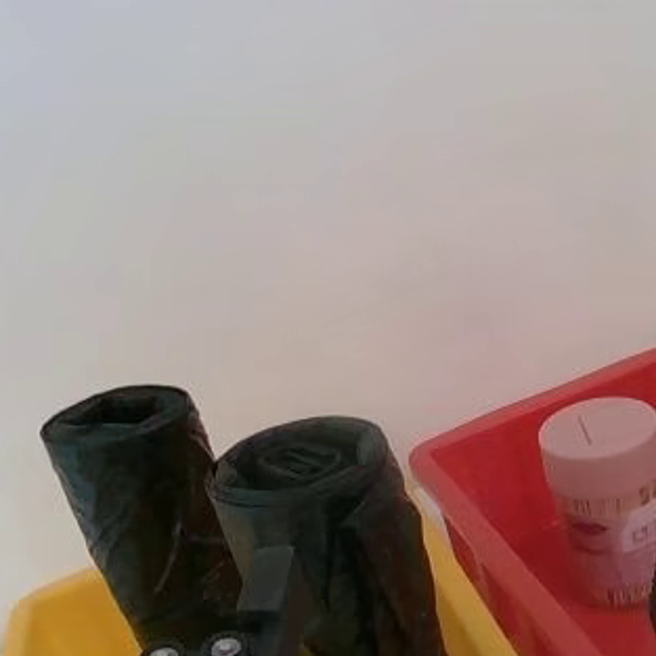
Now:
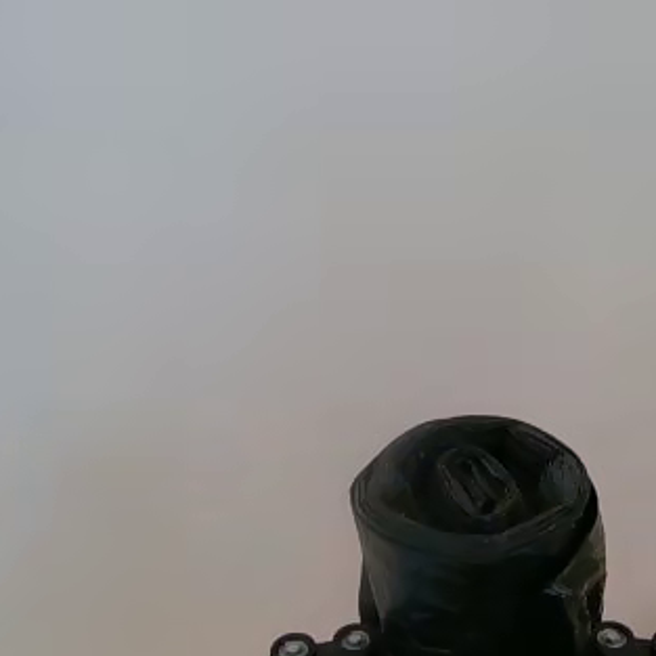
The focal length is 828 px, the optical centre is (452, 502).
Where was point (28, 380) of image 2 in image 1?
[13, 52]
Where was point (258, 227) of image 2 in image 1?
out of view
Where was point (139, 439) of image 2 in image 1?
[131, 118]
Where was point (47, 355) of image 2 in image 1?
[27, 25]
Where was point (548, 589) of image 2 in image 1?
moved
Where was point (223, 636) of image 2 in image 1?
[237, 324]
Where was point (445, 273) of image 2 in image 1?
out of view
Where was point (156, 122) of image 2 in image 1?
out of view
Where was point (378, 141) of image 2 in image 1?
out of view
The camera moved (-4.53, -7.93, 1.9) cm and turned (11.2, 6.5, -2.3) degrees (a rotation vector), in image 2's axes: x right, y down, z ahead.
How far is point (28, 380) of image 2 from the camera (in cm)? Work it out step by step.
Match in image 1: (13, 52)
Lens distortion: too large to triangulate
Estimated depth ≈ 33.2 cm
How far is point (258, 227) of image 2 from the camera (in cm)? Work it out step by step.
Match in image 1: out of view, so can't triangulate
Estimated depth ≈ 36.3 cm
